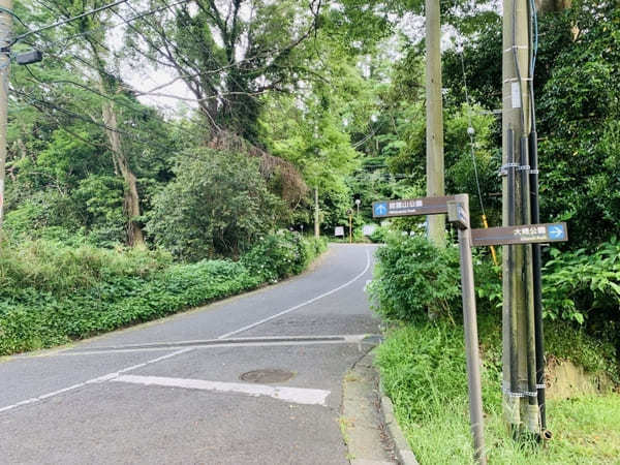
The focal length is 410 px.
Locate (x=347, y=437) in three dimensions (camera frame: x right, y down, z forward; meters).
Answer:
(0.36, 1.98, 3.98)

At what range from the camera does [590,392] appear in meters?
5.31

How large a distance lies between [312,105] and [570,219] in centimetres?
1405

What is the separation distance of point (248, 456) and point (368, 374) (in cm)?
266

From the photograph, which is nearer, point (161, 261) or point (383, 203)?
point (383, 203)

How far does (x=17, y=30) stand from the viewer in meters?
15.0

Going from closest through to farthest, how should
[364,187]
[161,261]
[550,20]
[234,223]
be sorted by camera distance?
[550,20] → [161,261] → [234,223] → [364,187]

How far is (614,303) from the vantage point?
496 cm

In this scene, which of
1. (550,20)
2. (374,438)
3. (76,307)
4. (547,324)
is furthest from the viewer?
(76,307)

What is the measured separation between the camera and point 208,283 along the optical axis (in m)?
13.5

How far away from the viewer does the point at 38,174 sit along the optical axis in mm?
23719

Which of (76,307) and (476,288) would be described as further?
(76,307)

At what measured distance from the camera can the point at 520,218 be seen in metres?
3.64

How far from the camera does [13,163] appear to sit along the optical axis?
2348 cm

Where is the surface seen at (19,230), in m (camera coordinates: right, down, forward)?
(-12.94, -0.07, 18.36)

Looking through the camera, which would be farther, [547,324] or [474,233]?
[547,324]

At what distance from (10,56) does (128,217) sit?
14.7 m

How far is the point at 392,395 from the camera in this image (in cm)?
459

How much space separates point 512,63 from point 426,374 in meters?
3.24

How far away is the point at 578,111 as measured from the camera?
5.75 m

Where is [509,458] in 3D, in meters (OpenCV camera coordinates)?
(1.60, 1.80, 3.30)

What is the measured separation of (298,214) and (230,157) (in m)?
6.61

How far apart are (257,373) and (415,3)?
7945 millimetres
